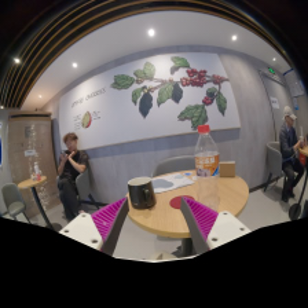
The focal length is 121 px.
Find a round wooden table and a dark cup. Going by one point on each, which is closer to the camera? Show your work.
Round wooden table: pixel (164, 217), depth ≈ 34.0 cm
Dark cup: pixel (142, 193), depth ≈ 40.4 cm
Depths: 34.0 < 40.4
Answer: round wooden table
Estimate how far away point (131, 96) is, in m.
1.495
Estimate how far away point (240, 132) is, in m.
1.375
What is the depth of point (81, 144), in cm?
175.4
